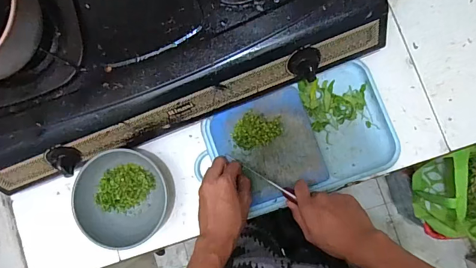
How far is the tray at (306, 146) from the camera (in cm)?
63.1
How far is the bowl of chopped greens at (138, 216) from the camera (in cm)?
63.6
